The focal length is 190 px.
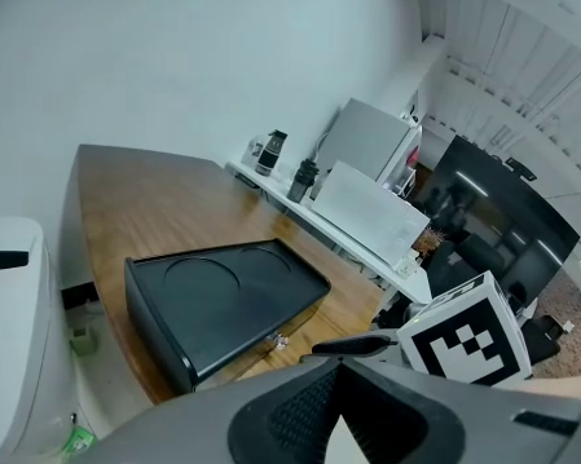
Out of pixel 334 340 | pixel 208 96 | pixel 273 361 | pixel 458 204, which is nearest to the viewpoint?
pixel 334 340

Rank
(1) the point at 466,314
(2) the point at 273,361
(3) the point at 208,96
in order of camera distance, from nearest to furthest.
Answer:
(1) the point at 466,314 → (2) the point at 273,361 → (3) the point at 208,96

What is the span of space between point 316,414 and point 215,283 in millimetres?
179

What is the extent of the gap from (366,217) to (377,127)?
0.788 metres

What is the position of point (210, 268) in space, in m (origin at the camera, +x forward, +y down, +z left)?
(0.234, 0.041, 0.097)

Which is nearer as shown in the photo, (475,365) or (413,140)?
(475,365)

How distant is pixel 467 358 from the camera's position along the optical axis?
0.066 m

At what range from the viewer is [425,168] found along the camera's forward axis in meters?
3.770

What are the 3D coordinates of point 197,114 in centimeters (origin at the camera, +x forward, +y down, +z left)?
(78.8, -50.0, 40.8)

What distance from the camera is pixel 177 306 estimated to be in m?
0.169

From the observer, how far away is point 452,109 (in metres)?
2.247

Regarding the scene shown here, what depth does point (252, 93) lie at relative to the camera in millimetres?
892

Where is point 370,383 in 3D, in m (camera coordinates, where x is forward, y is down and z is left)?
(0.064, 0.065, -0.032)

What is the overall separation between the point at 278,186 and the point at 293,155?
486 mm

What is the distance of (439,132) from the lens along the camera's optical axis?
2.929m

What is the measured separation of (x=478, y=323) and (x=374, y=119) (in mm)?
1407

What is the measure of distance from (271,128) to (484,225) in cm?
149.1

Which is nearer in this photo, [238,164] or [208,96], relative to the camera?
[208,96]

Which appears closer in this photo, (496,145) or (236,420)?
(236,420)

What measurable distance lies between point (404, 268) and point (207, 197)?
72.0cm

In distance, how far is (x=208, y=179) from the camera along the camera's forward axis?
743 mm

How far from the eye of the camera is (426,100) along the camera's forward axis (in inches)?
73.11

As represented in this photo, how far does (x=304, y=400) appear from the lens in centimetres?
6.4
